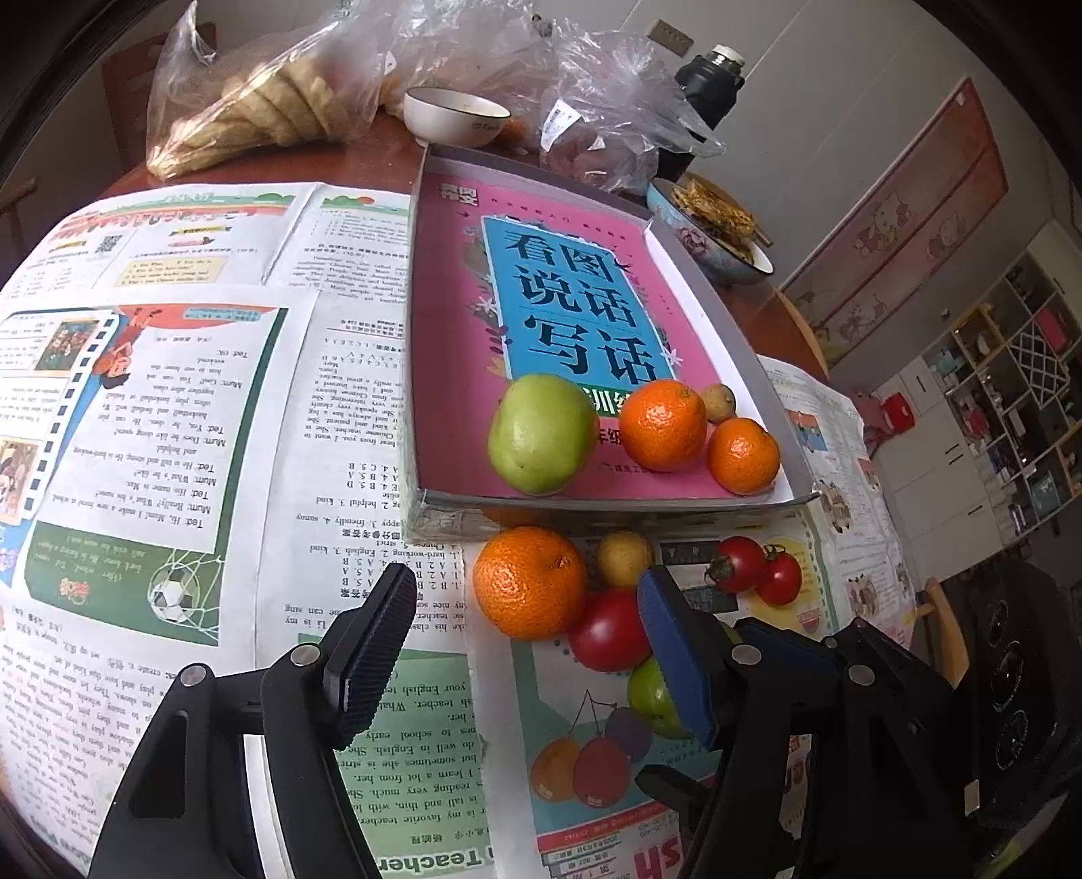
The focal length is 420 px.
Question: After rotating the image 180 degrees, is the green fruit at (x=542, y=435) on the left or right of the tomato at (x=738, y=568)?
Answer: right

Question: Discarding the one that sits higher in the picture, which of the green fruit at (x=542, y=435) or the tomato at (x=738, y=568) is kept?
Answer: the tomato

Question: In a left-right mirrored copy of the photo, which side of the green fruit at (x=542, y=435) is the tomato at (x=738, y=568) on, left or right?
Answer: left

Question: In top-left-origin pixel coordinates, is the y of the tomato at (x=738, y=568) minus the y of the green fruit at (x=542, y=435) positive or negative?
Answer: positive

